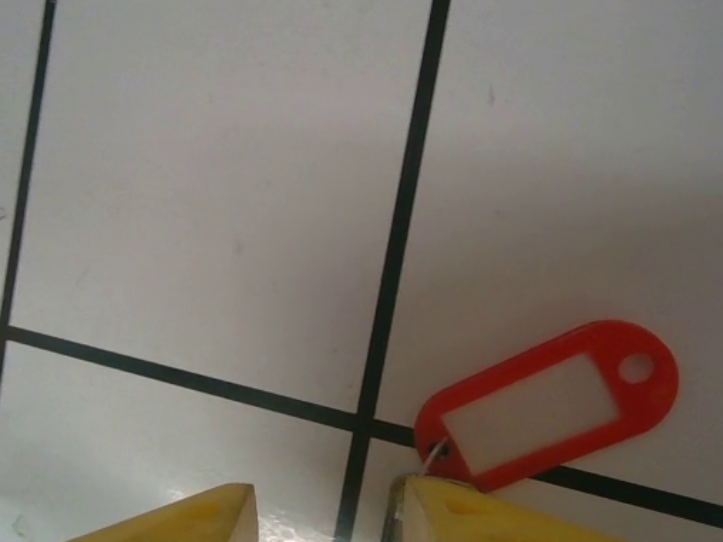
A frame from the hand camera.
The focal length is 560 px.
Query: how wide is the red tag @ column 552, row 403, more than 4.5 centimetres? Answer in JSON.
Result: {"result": false}
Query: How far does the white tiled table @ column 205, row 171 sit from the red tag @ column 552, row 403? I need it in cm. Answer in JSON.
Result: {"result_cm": 9}
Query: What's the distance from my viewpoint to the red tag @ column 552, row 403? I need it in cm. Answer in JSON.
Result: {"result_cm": 11}
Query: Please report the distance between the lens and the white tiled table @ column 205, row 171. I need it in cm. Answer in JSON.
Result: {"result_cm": 13}
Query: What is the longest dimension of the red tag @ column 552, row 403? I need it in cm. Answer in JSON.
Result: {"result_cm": 5}
